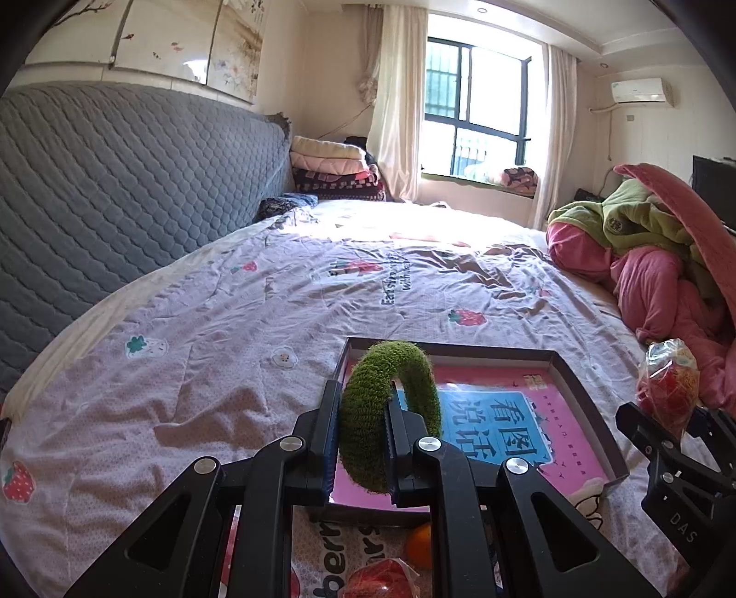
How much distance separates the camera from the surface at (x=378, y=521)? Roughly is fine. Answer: 17 cm
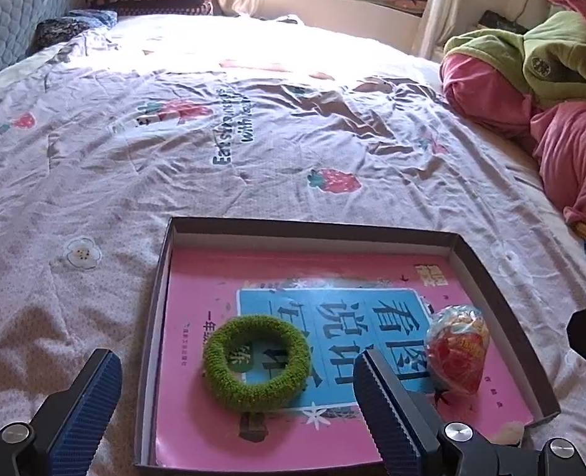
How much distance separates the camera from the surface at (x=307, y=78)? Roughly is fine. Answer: 79 cm
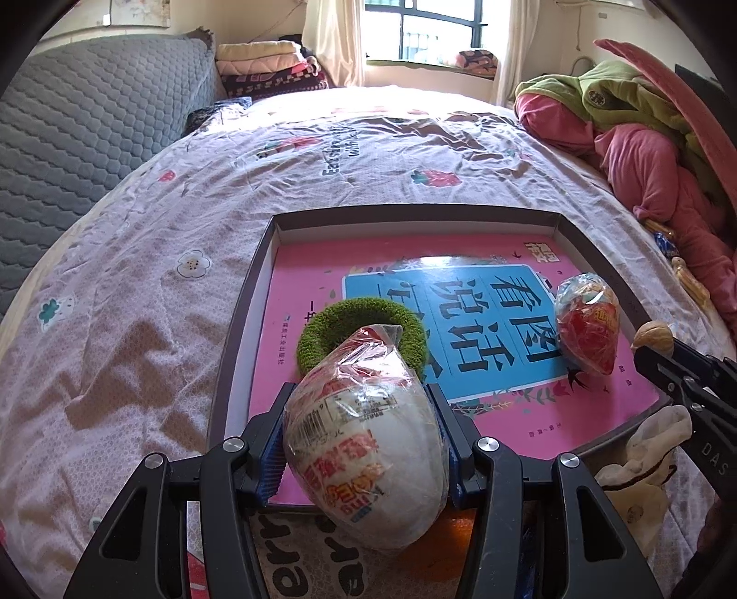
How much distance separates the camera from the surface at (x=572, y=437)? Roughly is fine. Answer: 12 cm
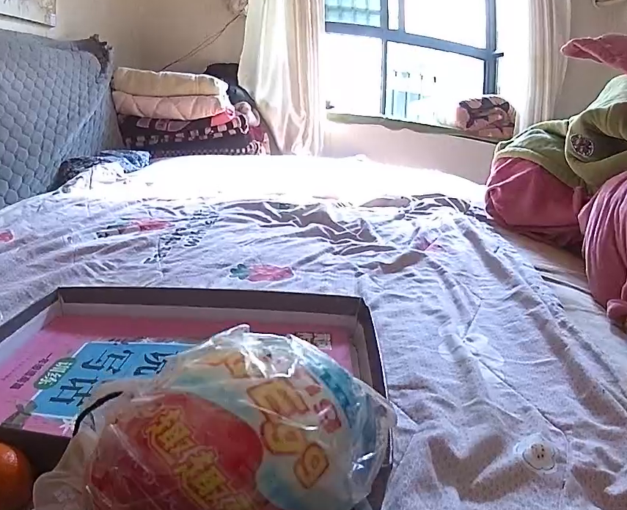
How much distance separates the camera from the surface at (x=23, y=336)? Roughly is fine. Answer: 34 cm
